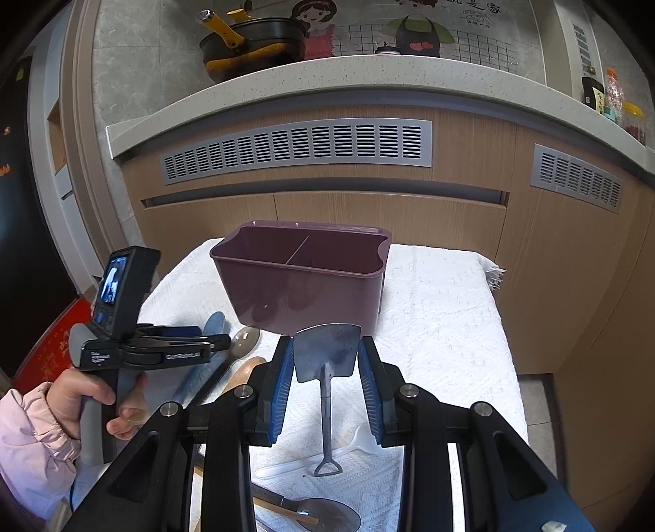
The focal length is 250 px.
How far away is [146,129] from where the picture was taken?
0.40 metres

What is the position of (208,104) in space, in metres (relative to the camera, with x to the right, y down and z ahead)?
(-0.219, -0.324, 0.353)

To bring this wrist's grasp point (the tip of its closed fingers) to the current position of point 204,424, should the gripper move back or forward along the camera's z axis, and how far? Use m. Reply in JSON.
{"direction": "back", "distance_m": 0.066}

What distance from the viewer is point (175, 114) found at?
37.0 centimetres

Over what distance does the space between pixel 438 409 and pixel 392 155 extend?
395 millimetres

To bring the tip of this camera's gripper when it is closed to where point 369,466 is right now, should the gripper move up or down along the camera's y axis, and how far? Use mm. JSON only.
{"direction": "down", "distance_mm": 121}

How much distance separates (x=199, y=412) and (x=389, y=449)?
0.18 m

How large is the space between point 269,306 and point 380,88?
358 millimetres

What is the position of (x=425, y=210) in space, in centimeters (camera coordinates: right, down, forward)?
(17.5, -11.8, 40.9)

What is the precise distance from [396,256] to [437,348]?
0.20 m

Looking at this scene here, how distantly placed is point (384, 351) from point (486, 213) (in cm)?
31.5

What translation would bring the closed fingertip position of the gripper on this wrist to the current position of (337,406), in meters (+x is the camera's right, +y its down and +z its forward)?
(0.010, 0.085, 0.088)

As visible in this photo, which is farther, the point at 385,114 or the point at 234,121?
the point at 234,121

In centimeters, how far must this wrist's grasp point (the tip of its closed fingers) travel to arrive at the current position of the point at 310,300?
11.7

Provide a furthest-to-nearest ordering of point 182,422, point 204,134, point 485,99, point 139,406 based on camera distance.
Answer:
point 204,134 → point 485,99 → point 139,406 → point 182,422

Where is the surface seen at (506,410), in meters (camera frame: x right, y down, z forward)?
(0.181, 0.133, 0.178)

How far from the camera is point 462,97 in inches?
10.86

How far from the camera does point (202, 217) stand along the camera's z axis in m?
0.54

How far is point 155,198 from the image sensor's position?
0.56 m

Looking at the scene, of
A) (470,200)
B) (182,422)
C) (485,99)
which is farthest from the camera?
(470,200)

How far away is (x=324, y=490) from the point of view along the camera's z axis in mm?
150

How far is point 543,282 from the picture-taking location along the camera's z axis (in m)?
0.40

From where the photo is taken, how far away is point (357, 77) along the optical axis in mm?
286

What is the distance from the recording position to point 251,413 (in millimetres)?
70

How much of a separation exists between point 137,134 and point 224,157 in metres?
0.28

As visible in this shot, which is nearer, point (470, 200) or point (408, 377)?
point (408, 377)
